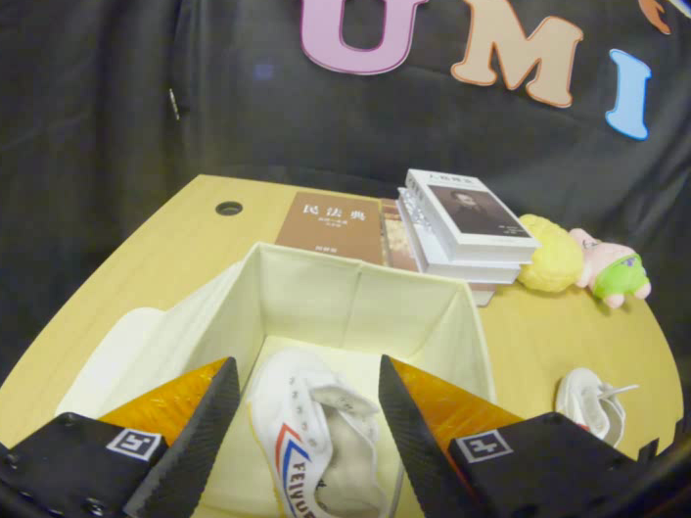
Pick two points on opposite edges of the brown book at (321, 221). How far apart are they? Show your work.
True size ≈ 16.2 cm
Endpoints: (287, 214), (380, 233)
Size in pixels = √((380 - 287)² + (233 - 214)²) = 95 px
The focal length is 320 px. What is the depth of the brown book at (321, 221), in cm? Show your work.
Distance from the camera = focal length · true size / size in pixels = 320 · 16.2 / 95 = 54.6 cm
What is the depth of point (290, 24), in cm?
62.2
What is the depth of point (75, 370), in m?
0.278
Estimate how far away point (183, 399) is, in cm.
9.9
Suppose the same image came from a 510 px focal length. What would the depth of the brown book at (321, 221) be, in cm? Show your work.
Distance from the camera = focal length · true size / size in pixels = 510 · 16.2 / 95 = 87.0 cm
